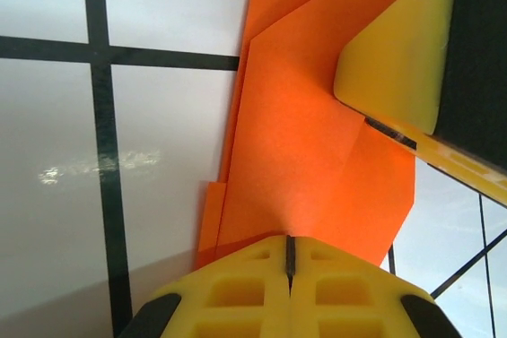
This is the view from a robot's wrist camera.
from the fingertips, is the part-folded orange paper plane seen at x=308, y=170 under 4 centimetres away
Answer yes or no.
yes
